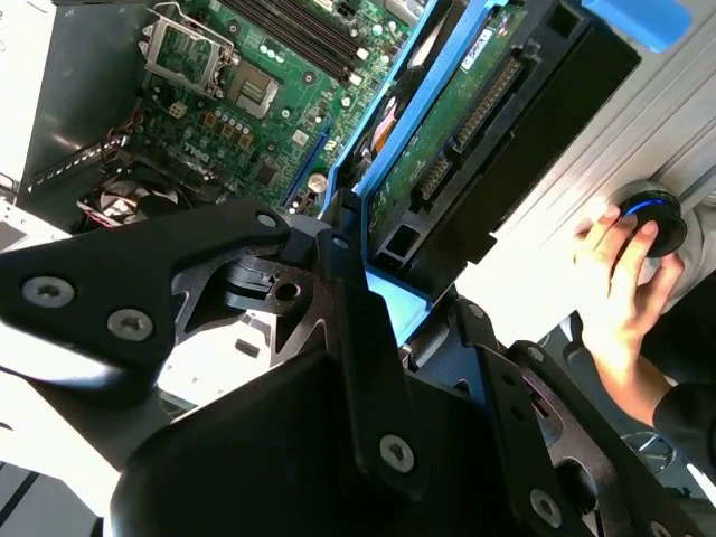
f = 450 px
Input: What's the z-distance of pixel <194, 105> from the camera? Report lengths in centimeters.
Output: 41.1
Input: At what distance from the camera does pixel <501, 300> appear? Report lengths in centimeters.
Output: 52.5
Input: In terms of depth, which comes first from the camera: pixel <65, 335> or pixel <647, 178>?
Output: pixel <65, 335>
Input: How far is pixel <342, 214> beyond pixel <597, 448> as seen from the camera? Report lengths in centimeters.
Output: 4.7
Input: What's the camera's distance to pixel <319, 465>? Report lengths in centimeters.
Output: 6.5
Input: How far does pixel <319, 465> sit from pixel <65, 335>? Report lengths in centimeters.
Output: 4.0
